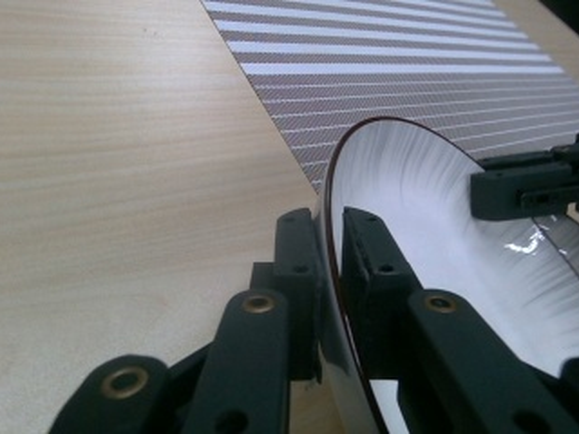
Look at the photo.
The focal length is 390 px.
Of the pair point (257,37) and point (429,22), the one farther out is point (429,22).
Seen from the camera, point (214,69) lies at a depth of 24.2 cm.
The estimated depth of point (398,46) from the camera is 35.5 cm.
Of point (328,277) and point (237,207), the camera is farther from point (237,207).
The camera is separated from point (474,38) by 43.9 cm.
